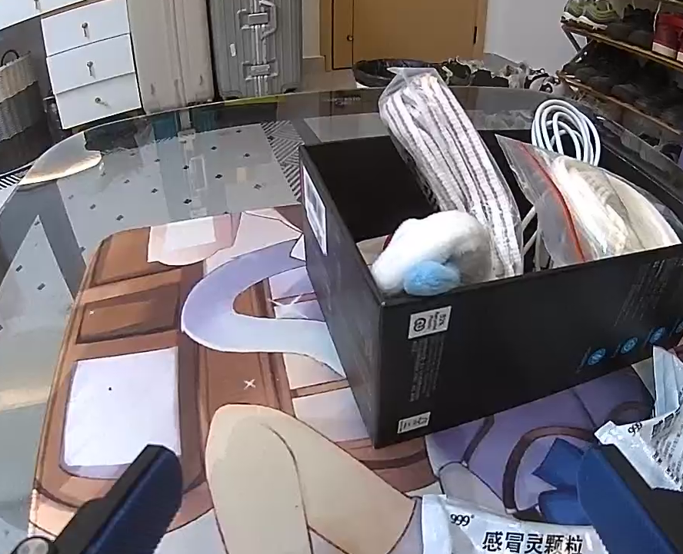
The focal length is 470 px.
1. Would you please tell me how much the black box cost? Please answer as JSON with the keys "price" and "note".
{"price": null, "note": "Sorry, the price can't be told from the photo."}
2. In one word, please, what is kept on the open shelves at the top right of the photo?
Shoes
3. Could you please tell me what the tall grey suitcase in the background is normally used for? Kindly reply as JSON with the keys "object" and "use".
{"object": "suitcase", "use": "carrying clothes and belongings when travelling"}
4. camera-to-spot at x=94, y=405 minus camera-to-box near x=539, y=339 (centimetres)? Digits only.
3.1
5. Is the white-and-blue plush near x=431, y=254 farther from the camera than the spot at x=397, y=13?
Nope.
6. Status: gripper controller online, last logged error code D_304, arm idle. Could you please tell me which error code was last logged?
The code was D_304.
7. the printed mat near x=262, y=492 further than 9 cm from cam
Yep.
